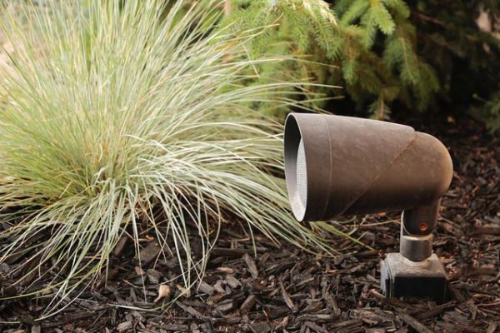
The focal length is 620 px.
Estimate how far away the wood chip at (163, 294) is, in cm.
222.7
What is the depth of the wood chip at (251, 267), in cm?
240.0
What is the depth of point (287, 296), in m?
2.21
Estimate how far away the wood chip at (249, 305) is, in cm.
217.2
